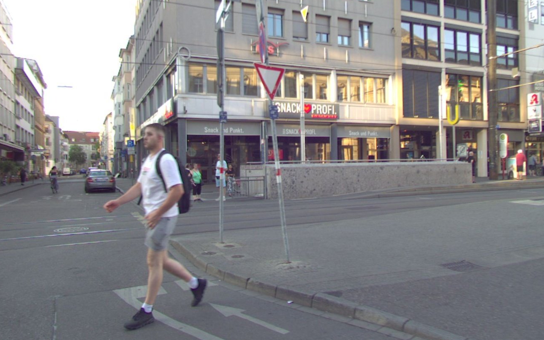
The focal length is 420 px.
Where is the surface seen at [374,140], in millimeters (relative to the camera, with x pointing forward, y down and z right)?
(33635, -2279, 8231)

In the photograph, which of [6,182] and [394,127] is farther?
[6,182]

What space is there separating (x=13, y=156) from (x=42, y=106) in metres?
34.0

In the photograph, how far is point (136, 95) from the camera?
42.2 meters

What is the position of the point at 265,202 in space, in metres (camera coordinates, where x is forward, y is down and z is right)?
(17.14, 1.28, -0.25)

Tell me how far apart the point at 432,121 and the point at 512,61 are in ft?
35.8

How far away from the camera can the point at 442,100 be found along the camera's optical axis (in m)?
26.5

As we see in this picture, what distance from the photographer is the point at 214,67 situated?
7044 mm

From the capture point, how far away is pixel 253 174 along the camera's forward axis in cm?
2074

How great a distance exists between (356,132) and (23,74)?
40.1 m

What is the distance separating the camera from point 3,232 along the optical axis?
1062cm

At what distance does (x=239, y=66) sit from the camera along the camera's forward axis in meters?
5.93

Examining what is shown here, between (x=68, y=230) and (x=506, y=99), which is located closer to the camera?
(x=68, y=230)

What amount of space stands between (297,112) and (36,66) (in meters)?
58.0

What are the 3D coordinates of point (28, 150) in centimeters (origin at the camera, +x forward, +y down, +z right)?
(5223, -237, -2975)

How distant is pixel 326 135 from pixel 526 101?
19262 mm

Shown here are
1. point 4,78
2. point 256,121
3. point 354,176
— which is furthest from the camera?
point 4,78

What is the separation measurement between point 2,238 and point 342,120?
2128cm

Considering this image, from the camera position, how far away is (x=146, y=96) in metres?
35.8

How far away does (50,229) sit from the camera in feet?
36.4

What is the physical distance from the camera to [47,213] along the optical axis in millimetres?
14856

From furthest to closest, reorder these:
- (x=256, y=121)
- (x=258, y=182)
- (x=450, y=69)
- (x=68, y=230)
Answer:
(x=450, y=69) → (x=256, y=121) → (x=258, y=182) → (x=68, y=230)
